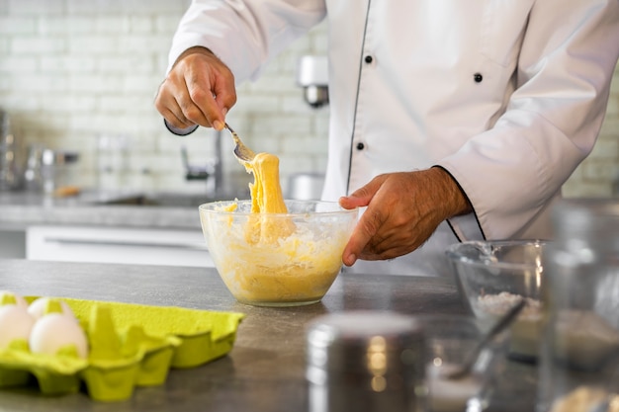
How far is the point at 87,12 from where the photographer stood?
3307 millimetres

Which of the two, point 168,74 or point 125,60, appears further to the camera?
point 125,60

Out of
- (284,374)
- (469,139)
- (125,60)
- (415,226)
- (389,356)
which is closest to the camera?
(389,356)

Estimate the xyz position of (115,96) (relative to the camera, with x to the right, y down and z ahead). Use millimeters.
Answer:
(-782, -442, 3312)

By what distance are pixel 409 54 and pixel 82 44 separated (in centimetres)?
199

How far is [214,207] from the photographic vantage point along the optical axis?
4.40 feet

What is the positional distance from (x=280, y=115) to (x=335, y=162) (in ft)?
4.40

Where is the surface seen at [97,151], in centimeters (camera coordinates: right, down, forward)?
(-87, -22, 337)

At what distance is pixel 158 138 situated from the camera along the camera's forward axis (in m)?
3.29

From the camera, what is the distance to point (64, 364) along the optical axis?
78 cm

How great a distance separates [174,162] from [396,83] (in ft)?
5.60

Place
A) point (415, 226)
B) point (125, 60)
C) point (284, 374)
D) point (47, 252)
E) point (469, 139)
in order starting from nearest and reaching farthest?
point (284, 374) → point (415, 226) → point (469, 139) → point (47, 252) → point (125, 60)

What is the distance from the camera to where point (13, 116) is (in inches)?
135

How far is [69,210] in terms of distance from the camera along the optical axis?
2.70 m

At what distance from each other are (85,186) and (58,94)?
15.4 inches

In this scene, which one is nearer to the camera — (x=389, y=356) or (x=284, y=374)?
(x=389, y=356)

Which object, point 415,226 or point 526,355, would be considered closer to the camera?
point 526,355

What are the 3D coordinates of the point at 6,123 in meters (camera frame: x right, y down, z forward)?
(-1.22, -0.33, 3.30)

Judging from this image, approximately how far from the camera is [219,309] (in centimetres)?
119

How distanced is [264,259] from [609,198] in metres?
2.02

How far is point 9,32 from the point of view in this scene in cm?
340

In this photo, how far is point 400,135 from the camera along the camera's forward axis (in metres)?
1.74

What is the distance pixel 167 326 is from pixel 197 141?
2.30m
